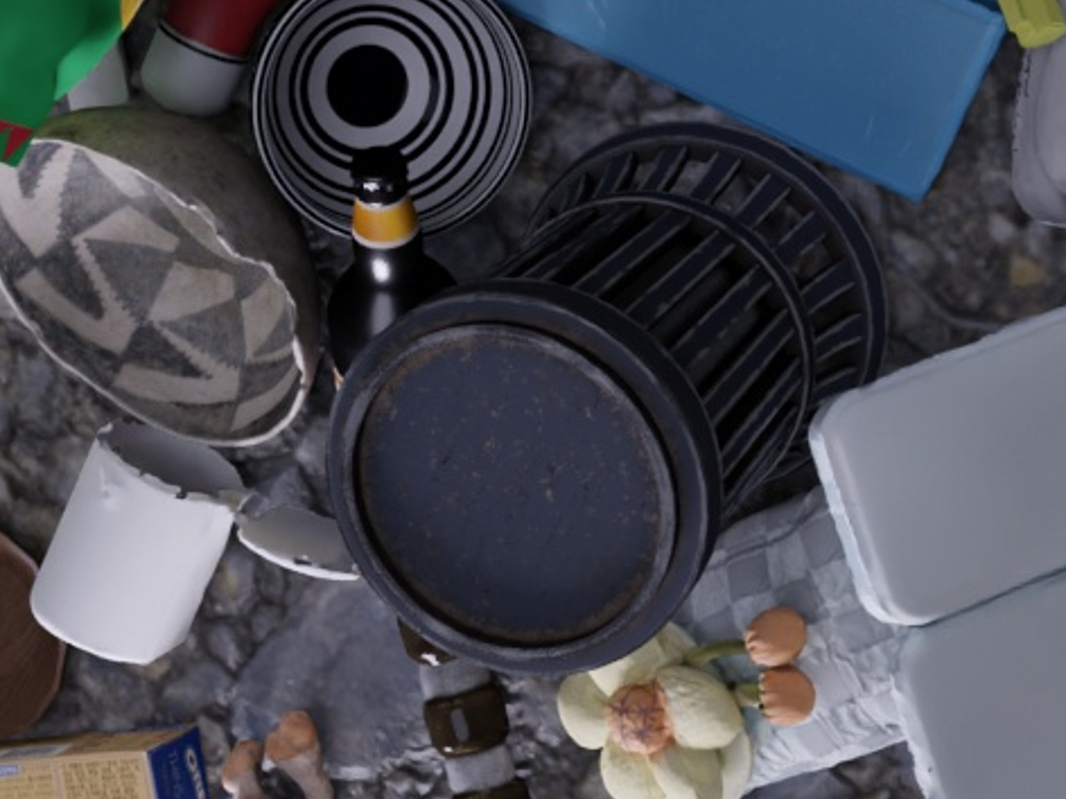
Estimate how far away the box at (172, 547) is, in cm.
97.3
